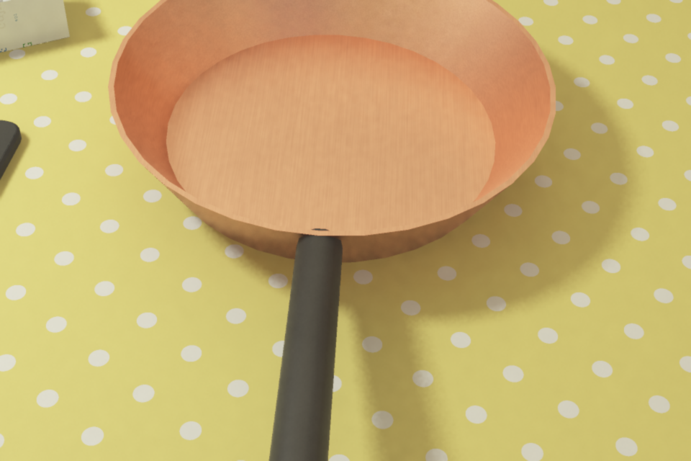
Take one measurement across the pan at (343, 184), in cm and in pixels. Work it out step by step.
Real size ≈ 19.3 cm
Opposite edges: (229, 237), (555, 88)
Apparent size = √((555 − 229)² + (237 − 88)²) = 358 px
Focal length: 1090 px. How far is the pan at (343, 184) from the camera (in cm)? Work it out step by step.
Distance = focal length × real size / apparent size = 1090 × 19.3 / 358 = 58.8 cm
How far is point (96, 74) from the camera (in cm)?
65.2
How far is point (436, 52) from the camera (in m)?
0.67
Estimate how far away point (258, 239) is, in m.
0.53
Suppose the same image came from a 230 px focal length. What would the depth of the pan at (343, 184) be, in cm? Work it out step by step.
Distance = focal length × real size / apparent size = 230 × 19.3 / 358 = 12.4 cm
